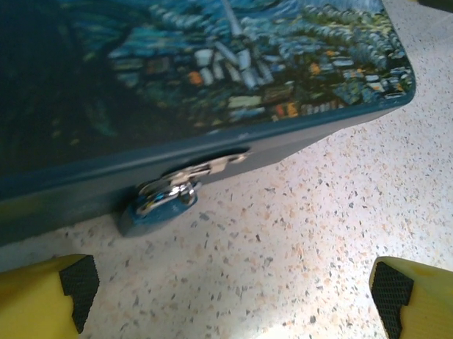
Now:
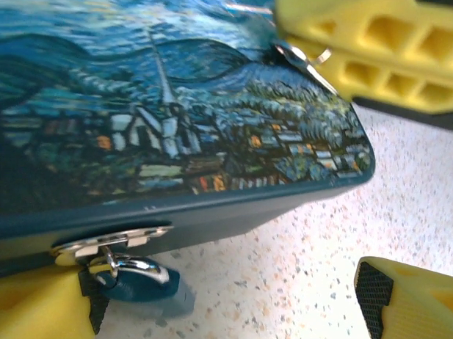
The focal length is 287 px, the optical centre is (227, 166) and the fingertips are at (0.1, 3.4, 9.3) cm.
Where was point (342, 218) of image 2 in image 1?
[361, 139]
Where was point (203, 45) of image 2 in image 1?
out of view
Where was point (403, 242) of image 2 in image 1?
[417, 164]
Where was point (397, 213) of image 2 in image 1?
[414, 137]
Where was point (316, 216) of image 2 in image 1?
[337, 135]
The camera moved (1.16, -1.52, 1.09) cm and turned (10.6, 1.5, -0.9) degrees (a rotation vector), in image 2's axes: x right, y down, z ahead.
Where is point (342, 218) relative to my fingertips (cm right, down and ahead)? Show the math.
In image 1: (361, 139)
Lens distortion: small
With the camera's turn undone = (361, 139) rotated by (-10.6, -1.5, 0.9) degrees = (352, 194)
Disparity in y = 194 - 218 = -24 px
Pixels from centre = 194 - 166 = 28 px
Depth = (focal length × move down - pixels from centre × move ahead) / disparity = (287 × (-1.52) - 28 × 1.09) / (-24) = (-436.24 - 30.52) / (-24) = -466.76 / (-24) = 19.4 cm
Right of the camera = (x - centre x) × depth / focal length = (342 - 227) × 19.4 / 287 = 7.8 cm
Down from the camera = (y - centre y) × depth / focal length = (218 - 166) × 19.4 / 287 = 3.5 cm
Offset = (right, down, depth) - fingertips = (7.8, 3.5, 19.4) - (0.1, 3.4, 9.3) = (7.7, 0.1, 10.1) cm
Would the fingertips close on that exact spot? no
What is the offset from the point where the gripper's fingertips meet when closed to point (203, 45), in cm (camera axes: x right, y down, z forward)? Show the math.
In image 1: out of view, so can't triangulate
Estimated depth ≈ 7.9 cm
Right of the camera = (x - centre x) × depth / focal length = (203 - 227) × 7.9 / 287 = -0.7 cm
Down from the camera = (y - centre y) × depth / focal length = (45 - 166) × 7.9 / 287 = -3.3 cm
Offset = (right, down, depth) - fingertips = (-0.7, -3.3, 7.9) - (0.1, 3.4, 9.3) = (-0.8, -6.7, -1.4) cm
Would the fingertips close on that exact spot? no
